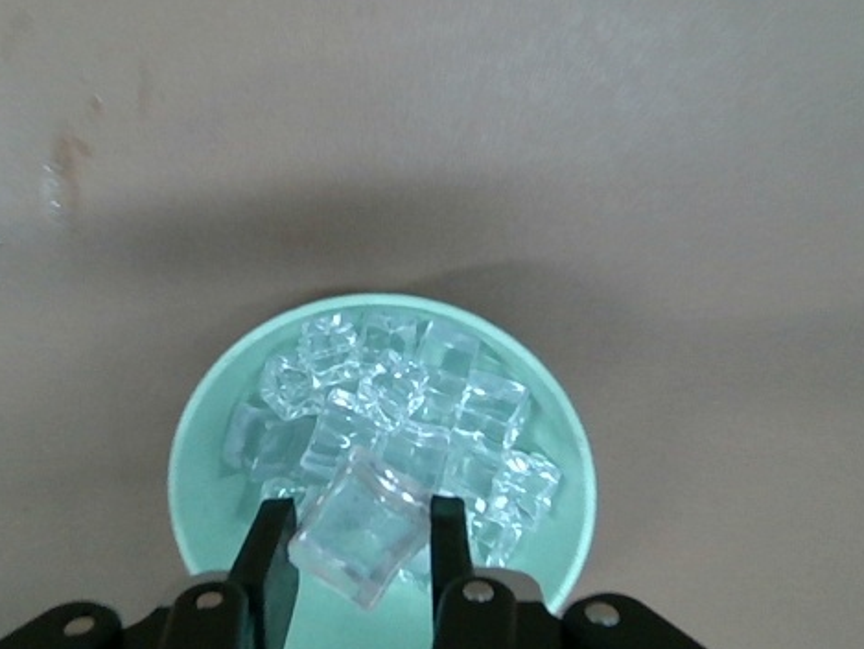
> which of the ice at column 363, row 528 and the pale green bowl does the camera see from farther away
The pale green bowl.
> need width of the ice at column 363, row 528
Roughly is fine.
24 millimetres.
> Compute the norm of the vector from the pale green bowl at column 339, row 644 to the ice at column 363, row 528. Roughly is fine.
120 millimetres.
